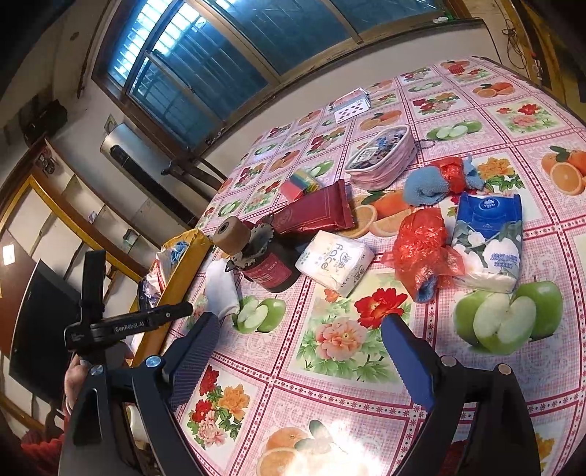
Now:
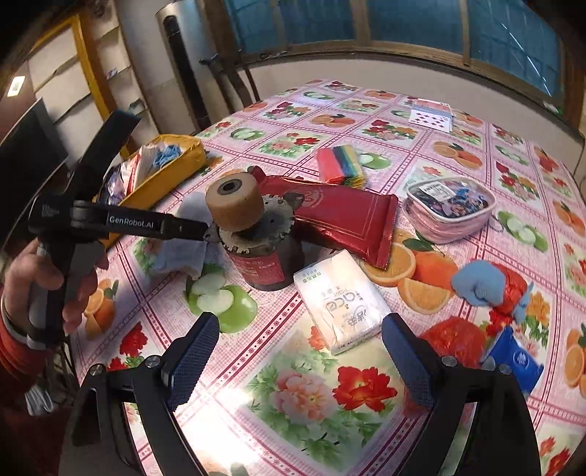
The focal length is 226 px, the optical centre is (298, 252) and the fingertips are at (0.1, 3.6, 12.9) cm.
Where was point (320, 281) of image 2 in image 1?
[311, 256]
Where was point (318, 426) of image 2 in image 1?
[360, 353]
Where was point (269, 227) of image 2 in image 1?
[260, 241]
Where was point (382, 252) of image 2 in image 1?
[347, 217]
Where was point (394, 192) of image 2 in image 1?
[341, 178]
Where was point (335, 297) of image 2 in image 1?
[325, 259]
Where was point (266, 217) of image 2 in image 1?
[256, 237]
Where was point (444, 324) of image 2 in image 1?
[402, 223]
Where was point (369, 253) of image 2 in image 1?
[337, 223]
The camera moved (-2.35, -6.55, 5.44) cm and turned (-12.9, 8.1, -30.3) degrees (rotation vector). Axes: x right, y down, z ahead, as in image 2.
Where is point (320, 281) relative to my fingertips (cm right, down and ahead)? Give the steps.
Same point in image 1: (311, 256)
Lens distortion: small
Without the rotation = (311, 256) rotated by (12.9, -8.1, 30.3) degrees = (290, 205)
Shift in y = 205 − 281 = -76 px
Pixels from centre = 205 − 252 = -47 px
Depth = (focal length × move down − pixels from centre × move ahead) / shift = (226 × (-6.55) − (-47) × 5.44) / (-76) = (-1480.3 − (-255.68)) / (-76) = -1224.62 / (-76) = 16.1 cm
Right of the camera = (x − centre x) × depth / focal length = (320 − 298) × 16.1 / 226 = 1.6 cm
Down from the camera = (y − centre y) × depth / focal length = (281 − 252) × 16.1 / 226 = 2.1 cm
Offset = (right, down, depth) − fingertips = (1.6, 2.1, 16.1) − (0.1, 3.6, 12.9) = (1.5, -1.5, 3.2) cm
Between the fingers? no
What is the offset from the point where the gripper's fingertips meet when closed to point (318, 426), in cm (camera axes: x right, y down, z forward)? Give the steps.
Same point in image 1: (360, 353)
Lens distortion: too large to triangulate
Depth by eye ≈ 11.4 cm
Right of the camera ≈ 1.3 cm
Down from the camera ≈ 11.3 cm
Offset = (right, down, depth) − fingertips = (1.3, 11.3, 11.4) − (0.1, 3.6, 12.9) = (1.2, 7.7, -1.5) cm
Between the fingers? no
